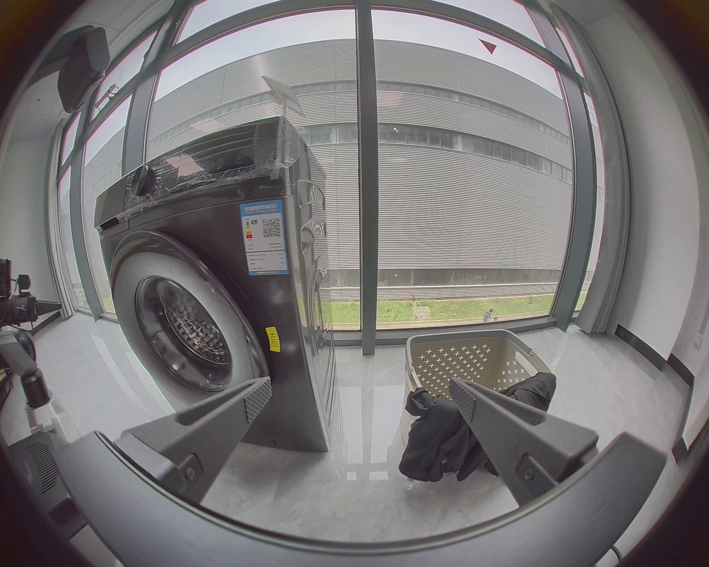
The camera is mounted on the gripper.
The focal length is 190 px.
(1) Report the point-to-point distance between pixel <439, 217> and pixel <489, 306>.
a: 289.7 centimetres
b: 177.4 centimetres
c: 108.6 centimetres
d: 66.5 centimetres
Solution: d: 66.5 centimetres
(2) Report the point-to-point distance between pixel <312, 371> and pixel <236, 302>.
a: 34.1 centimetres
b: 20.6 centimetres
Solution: b: 20.6 centimetres
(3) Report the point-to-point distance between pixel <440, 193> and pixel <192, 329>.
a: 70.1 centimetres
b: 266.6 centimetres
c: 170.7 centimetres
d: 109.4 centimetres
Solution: d: 109.4 centimetres
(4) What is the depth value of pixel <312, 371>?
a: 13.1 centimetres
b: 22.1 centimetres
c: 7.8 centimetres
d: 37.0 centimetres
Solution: d: 37.0 centimetres
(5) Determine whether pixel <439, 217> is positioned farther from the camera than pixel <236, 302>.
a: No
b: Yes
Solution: b: Yes
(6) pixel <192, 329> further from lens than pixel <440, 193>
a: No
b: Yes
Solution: a: No
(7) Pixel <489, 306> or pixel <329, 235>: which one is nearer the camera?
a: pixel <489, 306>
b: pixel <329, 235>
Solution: b: pixel <329, 235>
